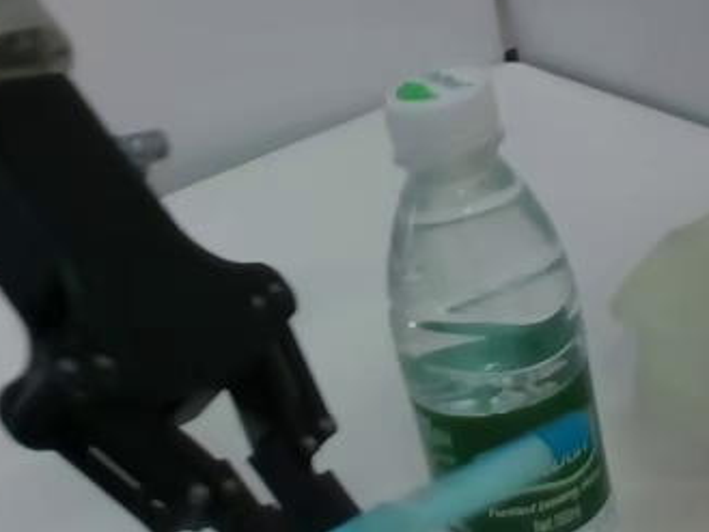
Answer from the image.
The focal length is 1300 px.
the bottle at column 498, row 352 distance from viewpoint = 39.0cm
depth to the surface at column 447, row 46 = 92.8cm
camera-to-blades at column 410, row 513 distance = 36.4cm
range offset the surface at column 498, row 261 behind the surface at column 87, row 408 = 6.6cm
